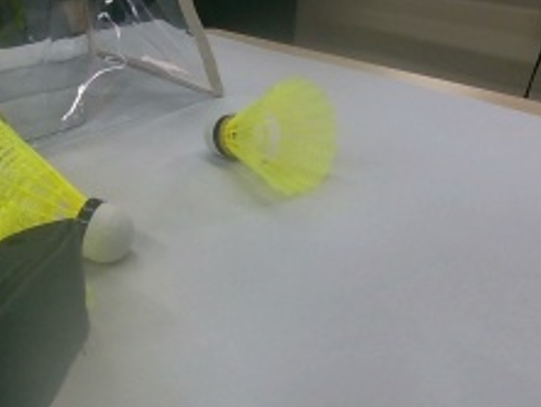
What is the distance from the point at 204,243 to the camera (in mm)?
259

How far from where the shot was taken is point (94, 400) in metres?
0.179

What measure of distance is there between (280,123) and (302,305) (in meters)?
0.135

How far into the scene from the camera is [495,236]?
265mm

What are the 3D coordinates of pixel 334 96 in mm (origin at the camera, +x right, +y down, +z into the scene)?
(54, -90, 448)

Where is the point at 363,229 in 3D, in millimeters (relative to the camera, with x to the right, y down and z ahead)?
(48, 13, 271)

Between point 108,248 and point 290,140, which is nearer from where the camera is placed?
point 108,248

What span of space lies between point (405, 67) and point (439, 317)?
155.7 centimetres

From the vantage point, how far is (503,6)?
4.570 ft

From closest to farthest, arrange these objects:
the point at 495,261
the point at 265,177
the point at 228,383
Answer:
the point at 228,383
the point at 495,261
the point at 265,177

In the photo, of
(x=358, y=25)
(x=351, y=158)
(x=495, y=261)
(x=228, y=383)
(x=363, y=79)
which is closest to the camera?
(x=228, y=383)

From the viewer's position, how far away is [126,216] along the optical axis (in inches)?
9.63

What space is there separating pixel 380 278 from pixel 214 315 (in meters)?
0.076

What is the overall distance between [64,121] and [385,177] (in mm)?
235

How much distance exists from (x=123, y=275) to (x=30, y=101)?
0.254m

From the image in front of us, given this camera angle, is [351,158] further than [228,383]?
Yes

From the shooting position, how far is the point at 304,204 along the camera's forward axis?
0.292 m

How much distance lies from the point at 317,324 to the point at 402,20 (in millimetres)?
1571

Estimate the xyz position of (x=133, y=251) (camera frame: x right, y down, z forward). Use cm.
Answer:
(-6.5, 2.3, 25.4)

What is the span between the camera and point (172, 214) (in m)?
0.283

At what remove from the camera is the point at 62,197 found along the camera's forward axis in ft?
0.777

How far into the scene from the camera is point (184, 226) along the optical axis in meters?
0.274
